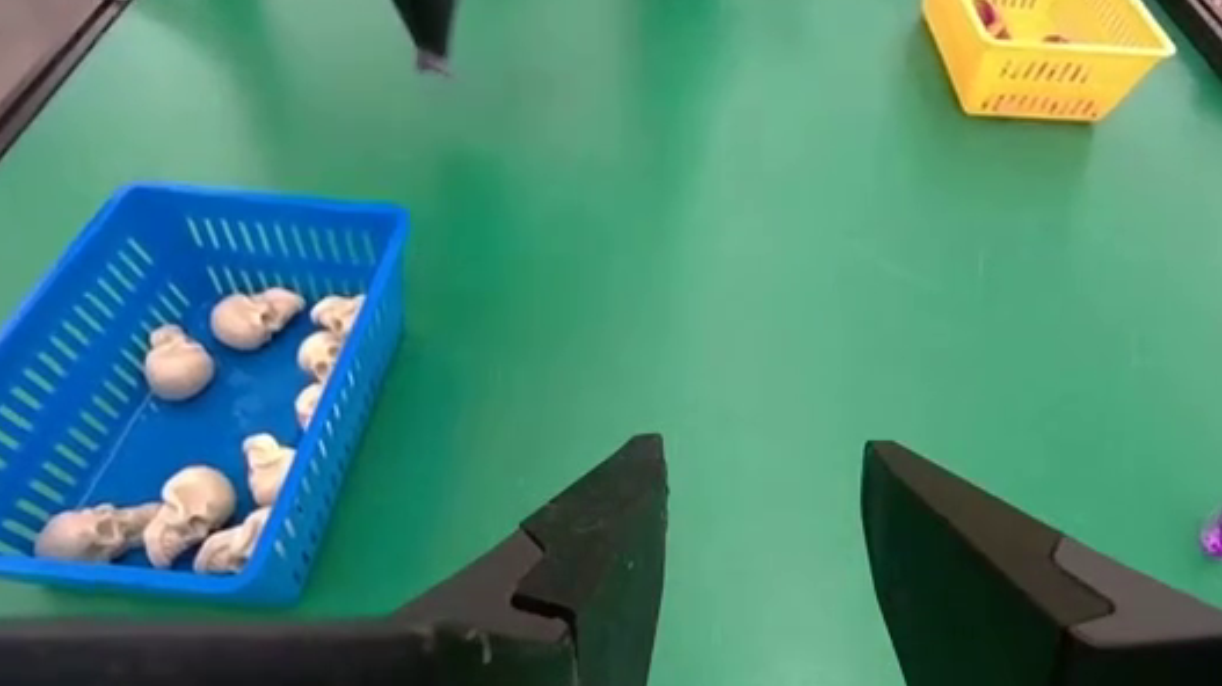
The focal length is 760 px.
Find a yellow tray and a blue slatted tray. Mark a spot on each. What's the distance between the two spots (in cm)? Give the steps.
Yellow tray: pixel (1039, 15), depth ≈ 53.1 cm
Blue slatted tray: pixel (86, 362), depth ≈ 26.5 cm
Difference across the image ≈ 52.0 cm
Depth difference = 53.1 - 26.5 = 26.6 cm
Distance = sqrt(difference across the image^2 + depth difference^2) = sqrt(52.0^2 + 26.6^2) = 58.4 cm
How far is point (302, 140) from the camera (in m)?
0.40
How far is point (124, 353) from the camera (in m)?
0.28
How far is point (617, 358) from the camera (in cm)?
32.6
